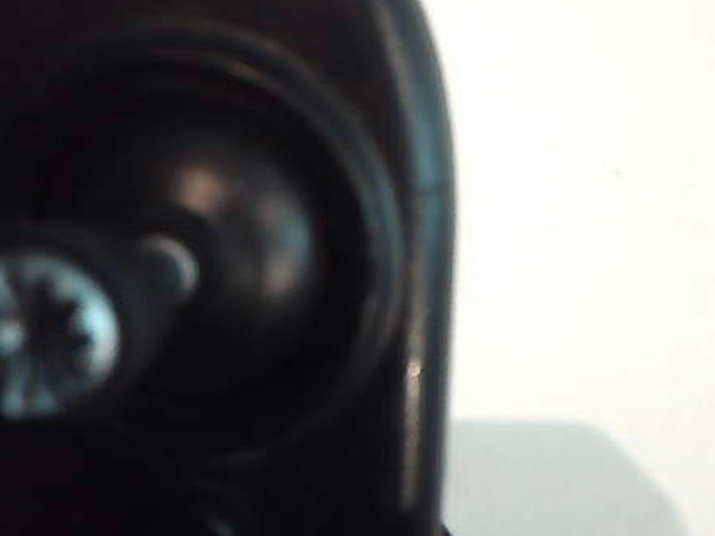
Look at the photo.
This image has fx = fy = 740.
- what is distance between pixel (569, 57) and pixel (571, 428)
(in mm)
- Somewhere around 46 mm.
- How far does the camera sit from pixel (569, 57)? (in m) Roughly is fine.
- Maybe 0.08 m.
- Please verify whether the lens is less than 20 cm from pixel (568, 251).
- Yes.
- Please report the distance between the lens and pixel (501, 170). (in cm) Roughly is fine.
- About 9 cm.
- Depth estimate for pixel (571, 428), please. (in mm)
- Close to 96 mm.
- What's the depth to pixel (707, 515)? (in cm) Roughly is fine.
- 10 cm or so.
